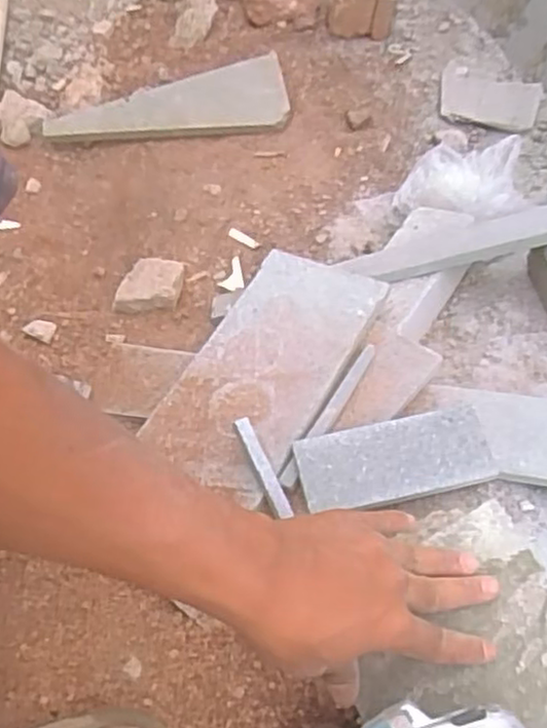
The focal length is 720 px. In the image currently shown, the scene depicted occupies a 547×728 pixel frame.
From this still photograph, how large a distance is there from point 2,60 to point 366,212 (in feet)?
1.737

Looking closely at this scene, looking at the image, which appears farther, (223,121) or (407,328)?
(223,121)

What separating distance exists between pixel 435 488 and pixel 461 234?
0.896 ft

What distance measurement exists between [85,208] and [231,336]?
282 mm

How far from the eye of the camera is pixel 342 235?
0.800 meters

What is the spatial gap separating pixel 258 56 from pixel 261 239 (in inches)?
12.15

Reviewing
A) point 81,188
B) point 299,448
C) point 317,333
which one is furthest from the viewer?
point 81,188

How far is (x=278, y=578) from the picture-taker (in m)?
0.365

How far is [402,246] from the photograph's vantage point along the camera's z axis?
0.710m

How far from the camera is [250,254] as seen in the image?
2.621ft

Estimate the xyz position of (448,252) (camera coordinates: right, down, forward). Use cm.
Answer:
(16.8, -10.7, 68.2)

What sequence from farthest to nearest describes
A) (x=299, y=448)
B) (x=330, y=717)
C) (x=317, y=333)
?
(x=317, y=333) → (x=299, y=448) → (x=330, y=717)

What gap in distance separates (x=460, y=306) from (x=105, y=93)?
526 millimetres

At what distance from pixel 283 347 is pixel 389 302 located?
11.9cm

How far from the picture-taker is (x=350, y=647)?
0.377 meters

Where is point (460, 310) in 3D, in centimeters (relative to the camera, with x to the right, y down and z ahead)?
(18.6, -5.3, 71.0)

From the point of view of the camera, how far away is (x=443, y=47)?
97.4 centimetres

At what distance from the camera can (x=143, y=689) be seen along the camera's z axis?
19.33 inches

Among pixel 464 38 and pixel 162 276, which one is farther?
pixel 464 38

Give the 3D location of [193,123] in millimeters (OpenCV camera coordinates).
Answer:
(-96, -292, 893)

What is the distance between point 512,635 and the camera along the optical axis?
0.440 metres

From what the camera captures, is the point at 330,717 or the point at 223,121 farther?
the point at 223,121

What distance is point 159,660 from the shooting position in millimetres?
505
